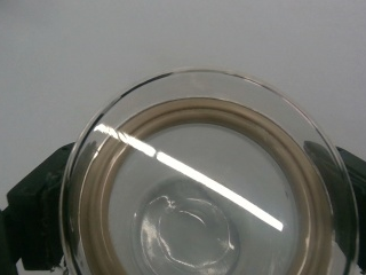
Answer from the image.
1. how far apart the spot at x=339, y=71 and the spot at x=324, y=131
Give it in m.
0.067 metres
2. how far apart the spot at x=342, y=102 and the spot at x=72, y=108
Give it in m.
0.230 metres
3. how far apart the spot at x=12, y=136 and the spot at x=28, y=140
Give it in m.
0.015 metres
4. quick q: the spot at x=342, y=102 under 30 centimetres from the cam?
Yes
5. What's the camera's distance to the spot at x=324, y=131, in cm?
20.1 centimetres
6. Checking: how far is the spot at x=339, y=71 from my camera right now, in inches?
9.0 inches
